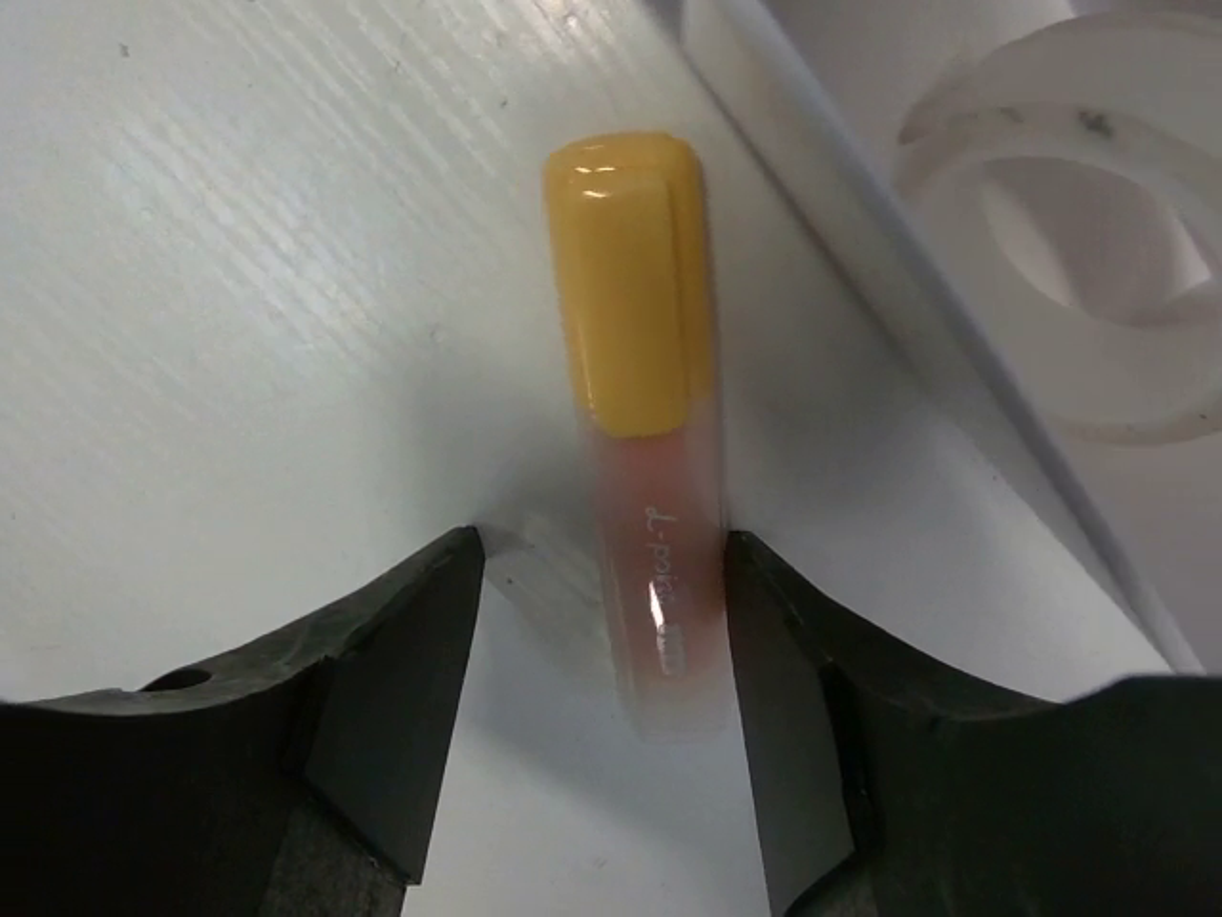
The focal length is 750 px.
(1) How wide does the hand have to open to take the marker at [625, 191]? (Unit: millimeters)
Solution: Somewhere near 22 mm.
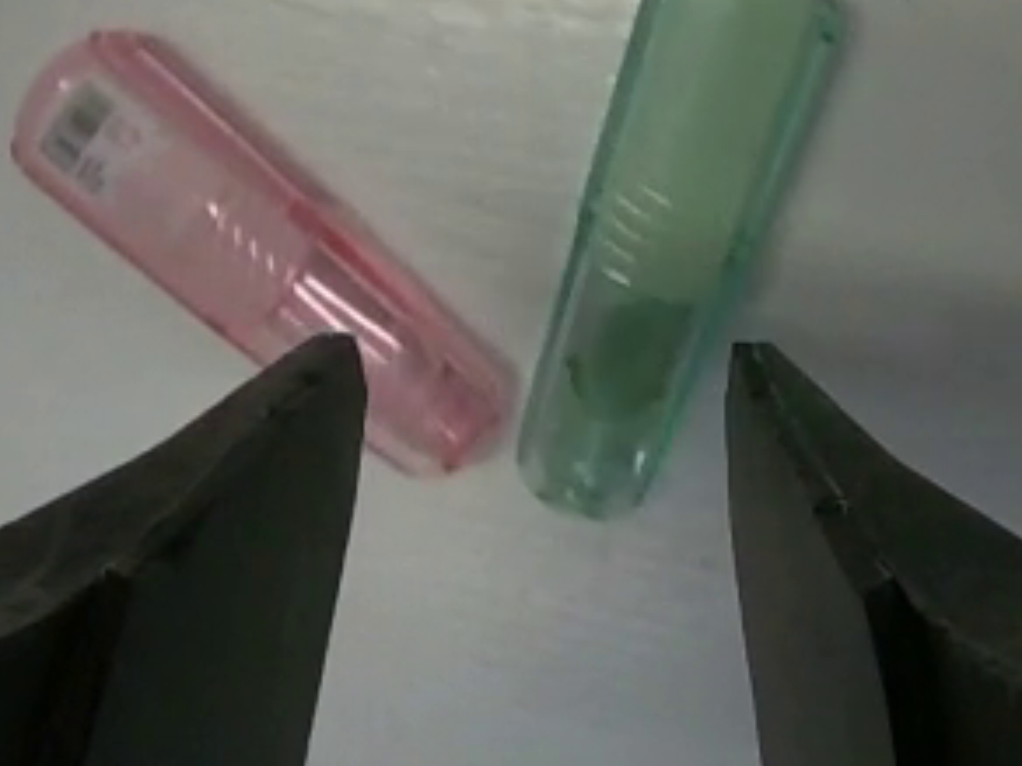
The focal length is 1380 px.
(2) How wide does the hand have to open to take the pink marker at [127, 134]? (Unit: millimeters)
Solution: Somewhere near 26 mm.
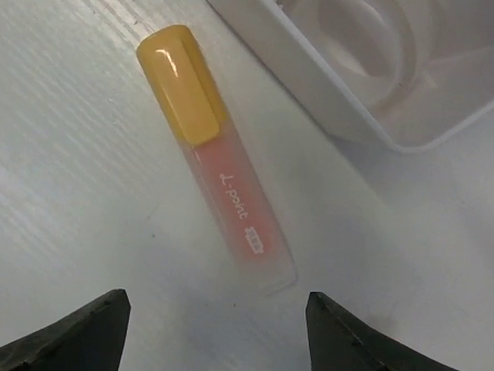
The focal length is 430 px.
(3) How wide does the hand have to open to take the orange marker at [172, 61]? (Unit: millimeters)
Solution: Somewhere near 23 mm.
